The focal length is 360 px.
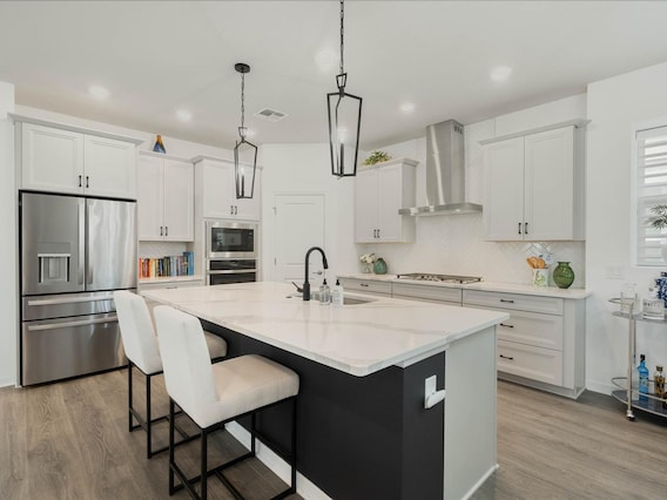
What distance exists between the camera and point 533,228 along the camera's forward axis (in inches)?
139

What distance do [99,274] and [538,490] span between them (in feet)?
13.3

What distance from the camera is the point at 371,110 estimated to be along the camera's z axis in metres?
4.01

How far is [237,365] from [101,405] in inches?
73.7

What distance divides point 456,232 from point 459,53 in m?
2.27

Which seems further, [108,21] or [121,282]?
[121,282]

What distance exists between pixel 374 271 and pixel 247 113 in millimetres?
2789

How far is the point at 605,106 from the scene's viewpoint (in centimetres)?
319

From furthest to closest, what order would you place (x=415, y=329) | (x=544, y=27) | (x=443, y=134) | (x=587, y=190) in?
(x=443, y=134), (x=587, y=190), (x=544, y=27), (x=415, y=329)

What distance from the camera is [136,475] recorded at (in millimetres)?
2057

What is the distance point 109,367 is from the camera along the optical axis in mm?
3768

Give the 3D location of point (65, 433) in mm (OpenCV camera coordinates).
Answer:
(-1864, 1278, 2525)

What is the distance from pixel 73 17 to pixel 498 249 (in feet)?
14.1

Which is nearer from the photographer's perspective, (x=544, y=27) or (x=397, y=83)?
(x=544, y=27)

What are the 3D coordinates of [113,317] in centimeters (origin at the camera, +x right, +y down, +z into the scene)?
(-229, 70, 377)

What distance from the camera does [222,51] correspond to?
280cm

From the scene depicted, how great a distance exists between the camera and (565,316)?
3.07 meters

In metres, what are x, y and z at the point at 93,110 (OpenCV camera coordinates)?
(-2.65, -1.54, 4.01)

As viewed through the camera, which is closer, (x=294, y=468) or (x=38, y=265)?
(x=294, y=468)

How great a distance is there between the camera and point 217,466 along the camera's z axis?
2.14 meters

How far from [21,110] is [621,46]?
5.62 meters

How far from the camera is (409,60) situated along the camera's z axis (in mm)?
2899

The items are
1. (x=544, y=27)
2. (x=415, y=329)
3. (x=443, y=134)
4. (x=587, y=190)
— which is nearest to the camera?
(x=415, y=329)
